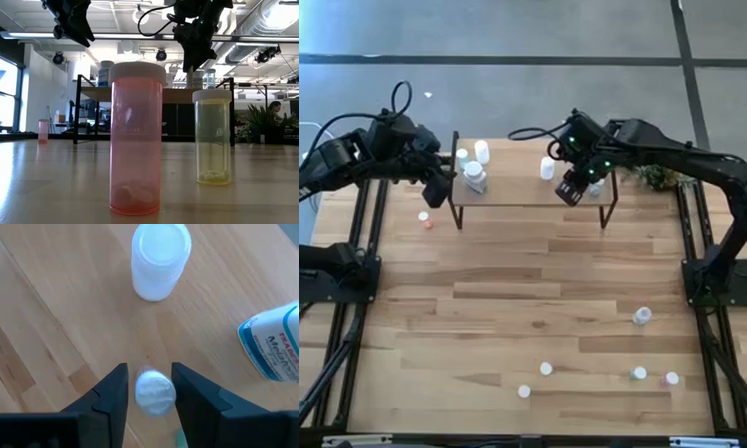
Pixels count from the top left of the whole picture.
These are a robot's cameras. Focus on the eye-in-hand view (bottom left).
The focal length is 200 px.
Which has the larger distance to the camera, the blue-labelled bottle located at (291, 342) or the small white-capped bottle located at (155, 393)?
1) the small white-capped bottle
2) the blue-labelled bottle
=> 2) the blue-labelled bottle
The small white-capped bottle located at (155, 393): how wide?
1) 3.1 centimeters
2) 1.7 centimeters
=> 2) 1.7 centimeters
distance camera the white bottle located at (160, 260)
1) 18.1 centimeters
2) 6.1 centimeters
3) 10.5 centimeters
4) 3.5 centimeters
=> 3) 10.5 centimeters
